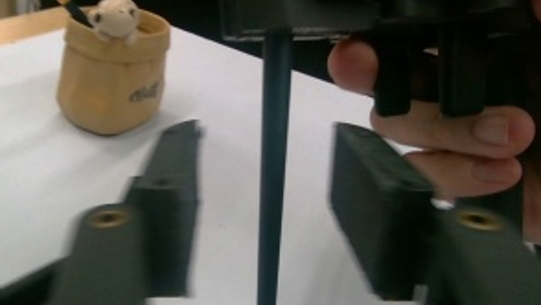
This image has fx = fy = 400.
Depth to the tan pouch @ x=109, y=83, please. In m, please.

0.266 meters.

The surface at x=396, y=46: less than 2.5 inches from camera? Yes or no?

No.

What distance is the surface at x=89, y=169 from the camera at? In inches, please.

10.0 inches.

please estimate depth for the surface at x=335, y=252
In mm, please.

257 millimeters.

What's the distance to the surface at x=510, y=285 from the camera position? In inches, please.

2.4 inches.

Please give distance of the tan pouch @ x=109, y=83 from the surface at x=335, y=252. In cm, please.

18.9 centimeters.

